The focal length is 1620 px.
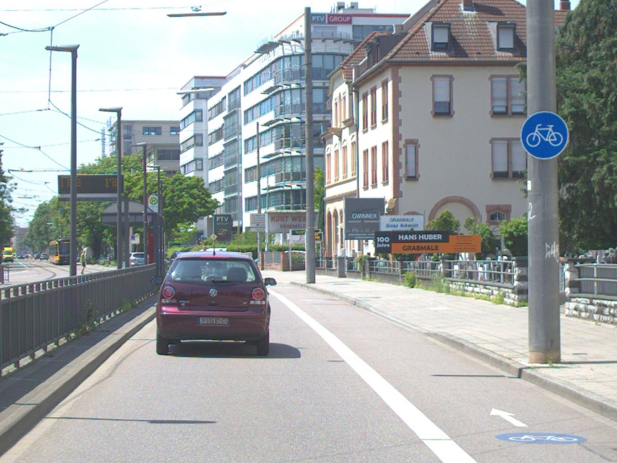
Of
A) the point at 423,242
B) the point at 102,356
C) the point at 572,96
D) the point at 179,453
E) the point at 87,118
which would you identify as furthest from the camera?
the point at 423,242

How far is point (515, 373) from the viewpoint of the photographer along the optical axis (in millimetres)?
21215

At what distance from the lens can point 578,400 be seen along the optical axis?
56.1 ft

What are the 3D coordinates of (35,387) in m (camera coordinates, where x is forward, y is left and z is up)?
(16.43, 2.79, -1.59)

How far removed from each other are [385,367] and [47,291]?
190 inches

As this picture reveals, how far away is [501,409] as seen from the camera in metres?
16.3

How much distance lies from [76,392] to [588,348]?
9979 millimetres

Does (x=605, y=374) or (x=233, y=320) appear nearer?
(x=605, y=374)

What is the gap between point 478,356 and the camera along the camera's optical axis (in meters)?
24.5

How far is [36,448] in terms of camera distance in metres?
12.5

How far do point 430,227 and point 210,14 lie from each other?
30.4 metres

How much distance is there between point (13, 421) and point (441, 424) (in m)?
3.93

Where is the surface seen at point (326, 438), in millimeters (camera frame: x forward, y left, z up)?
(13536, -154, -1721)

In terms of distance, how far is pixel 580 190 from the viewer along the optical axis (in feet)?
158

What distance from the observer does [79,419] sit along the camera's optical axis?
574 inches

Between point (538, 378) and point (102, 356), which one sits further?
point (102, 356)

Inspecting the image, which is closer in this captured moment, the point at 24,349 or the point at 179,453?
the point at 179,453

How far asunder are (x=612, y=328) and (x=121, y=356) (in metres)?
10.0

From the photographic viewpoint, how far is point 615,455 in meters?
12.8

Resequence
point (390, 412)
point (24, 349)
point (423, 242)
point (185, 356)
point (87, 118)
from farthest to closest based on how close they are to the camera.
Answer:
point (423, 242) > point (87, 118) > point (185, 356) > point (24, 349) > point (390, 412)

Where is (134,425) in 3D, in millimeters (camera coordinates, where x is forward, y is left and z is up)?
(14332, 1553, -1711)

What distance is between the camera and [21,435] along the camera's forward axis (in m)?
12.5

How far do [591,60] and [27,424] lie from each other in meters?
37.7
